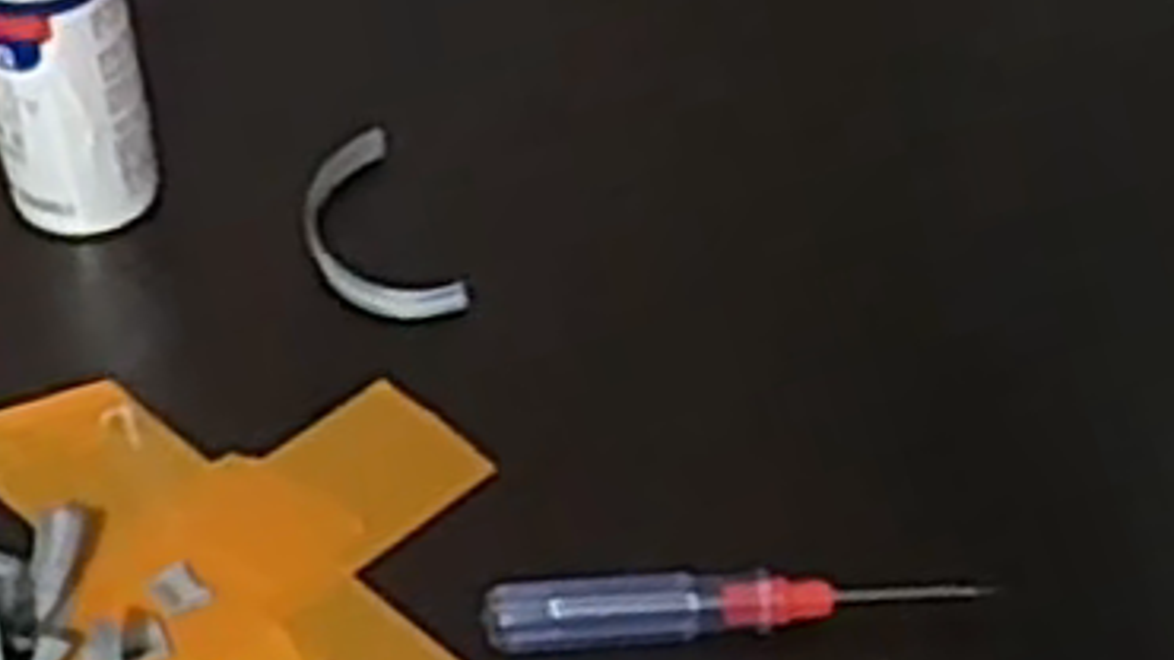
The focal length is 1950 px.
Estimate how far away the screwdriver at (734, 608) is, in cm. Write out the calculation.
Edges: (479, 621), (992, 592)
Real span across the view: about 12.3 cm
Span in the image = sqrt((992 - 479)^2 + (621 - 592)^2) = 514 px
Depth = focal length * real span / span in the image = 1950 * 12.3 / 514 = 46.7 cm
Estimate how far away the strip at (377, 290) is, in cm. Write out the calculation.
Edges: (347, 139), (445, 322)
Real span across the view: about 5.7 cm
Span in the image = sqrt((445 - 347)^2 + (322 - 139)^2) = 208 px
Depth = focal length * real span / span in the image = 1950 * 5.7 / 208 = 53.4 cm
